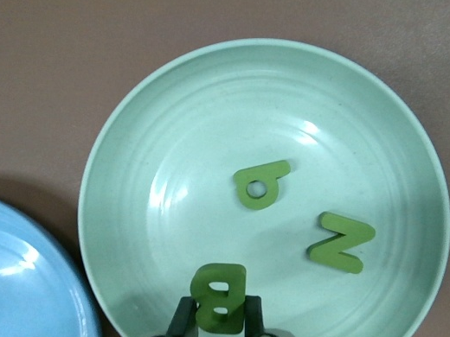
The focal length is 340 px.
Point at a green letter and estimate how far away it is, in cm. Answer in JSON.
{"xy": [355, 232], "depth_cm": 18.9}
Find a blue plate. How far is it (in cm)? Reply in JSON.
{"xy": [29, 315], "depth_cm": 22.3}
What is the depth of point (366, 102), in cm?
17.2
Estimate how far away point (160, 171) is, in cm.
20.1
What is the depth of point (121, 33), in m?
0.200
